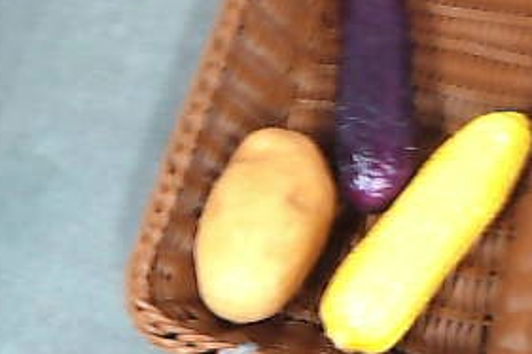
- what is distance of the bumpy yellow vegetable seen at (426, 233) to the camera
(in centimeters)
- That's 37.3 centimeters.
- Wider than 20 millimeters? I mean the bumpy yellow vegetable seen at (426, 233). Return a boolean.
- True
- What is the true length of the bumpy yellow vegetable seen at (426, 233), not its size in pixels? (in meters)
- Looks like 0.134 meters.
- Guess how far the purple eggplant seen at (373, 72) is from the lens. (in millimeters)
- 403 millimeters.
